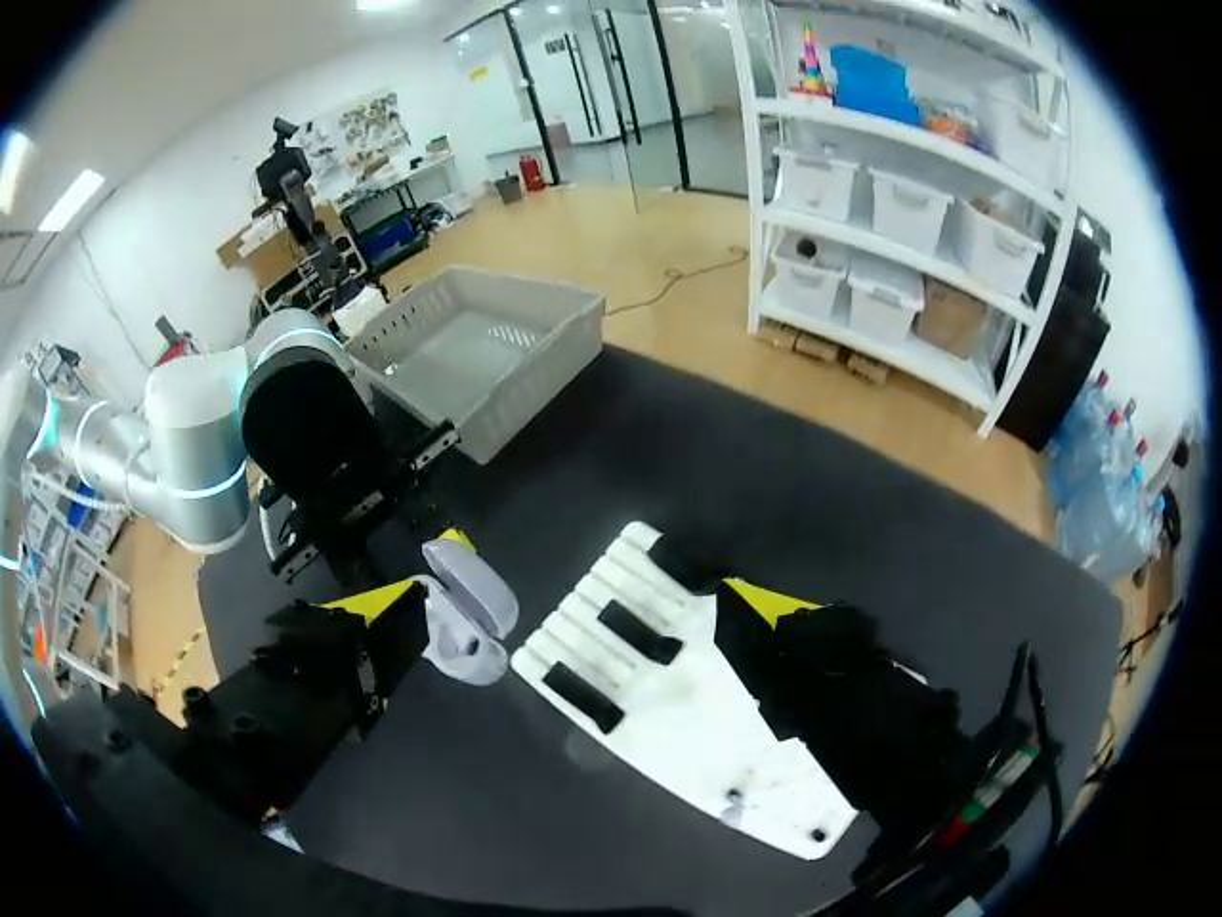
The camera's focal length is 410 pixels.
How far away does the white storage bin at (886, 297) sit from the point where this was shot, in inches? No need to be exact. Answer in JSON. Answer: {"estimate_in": 41}
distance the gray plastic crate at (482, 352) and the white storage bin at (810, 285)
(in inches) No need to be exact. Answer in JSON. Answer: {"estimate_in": 52}
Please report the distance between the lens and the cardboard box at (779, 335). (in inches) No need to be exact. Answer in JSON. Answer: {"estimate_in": 60}
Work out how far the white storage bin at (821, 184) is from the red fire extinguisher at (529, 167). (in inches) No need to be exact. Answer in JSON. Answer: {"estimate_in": 138}
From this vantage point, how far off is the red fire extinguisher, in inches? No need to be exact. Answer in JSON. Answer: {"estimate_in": 136}
